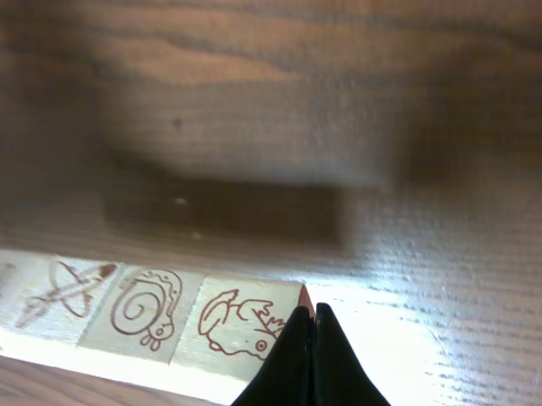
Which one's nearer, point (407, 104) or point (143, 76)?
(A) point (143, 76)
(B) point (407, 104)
B

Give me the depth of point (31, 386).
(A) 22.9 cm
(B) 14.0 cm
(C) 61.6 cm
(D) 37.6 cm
A

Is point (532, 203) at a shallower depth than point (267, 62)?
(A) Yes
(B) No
A

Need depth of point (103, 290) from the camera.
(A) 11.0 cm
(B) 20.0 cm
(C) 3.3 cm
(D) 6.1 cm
A

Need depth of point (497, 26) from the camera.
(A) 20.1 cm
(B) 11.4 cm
B

